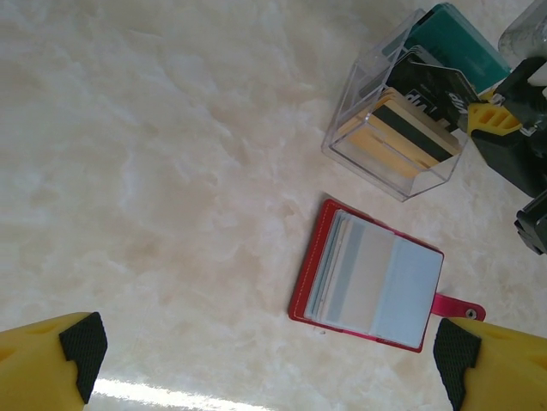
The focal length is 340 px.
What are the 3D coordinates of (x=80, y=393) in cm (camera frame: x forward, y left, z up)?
(8.3, 4.9, -4.7)

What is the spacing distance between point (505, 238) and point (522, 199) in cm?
5.9

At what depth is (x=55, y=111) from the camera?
8.23 inches

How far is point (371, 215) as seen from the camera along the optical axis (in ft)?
1.039

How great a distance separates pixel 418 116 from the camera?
0.267 meters

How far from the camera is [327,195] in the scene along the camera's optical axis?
0.296 metres

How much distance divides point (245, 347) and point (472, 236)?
0.282m

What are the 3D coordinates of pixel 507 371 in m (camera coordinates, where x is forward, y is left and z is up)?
(0.068, -0.047, -0.033)

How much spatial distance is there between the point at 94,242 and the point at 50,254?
0.026 metres

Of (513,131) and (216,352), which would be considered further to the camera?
(216,352)

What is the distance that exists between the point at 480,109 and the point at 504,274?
27.2cm

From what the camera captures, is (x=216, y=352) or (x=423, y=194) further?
(x=423, y=194)

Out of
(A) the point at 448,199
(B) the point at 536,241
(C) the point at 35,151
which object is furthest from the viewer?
(A) the point at 448,199

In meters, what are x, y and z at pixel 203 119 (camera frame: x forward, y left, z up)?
(0.250, 0.052, 0.063)

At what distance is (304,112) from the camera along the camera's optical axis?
0.288 m

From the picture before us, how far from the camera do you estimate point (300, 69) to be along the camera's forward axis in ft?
0.943

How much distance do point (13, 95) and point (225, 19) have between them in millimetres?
155

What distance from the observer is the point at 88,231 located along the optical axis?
0.704ft

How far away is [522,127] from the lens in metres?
0.172

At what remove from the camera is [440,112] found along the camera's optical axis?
0.949ft

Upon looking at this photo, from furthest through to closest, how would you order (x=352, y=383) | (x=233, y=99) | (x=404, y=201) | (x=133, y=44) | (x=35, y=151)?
(x=404, y=201) > (x=352, y=383) > (x=233, y=99) > (x=133, y=44) > (x=35, y=151)

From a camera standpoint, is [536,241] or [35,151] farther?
[35,151]

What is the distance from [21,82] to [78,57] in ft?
0.121
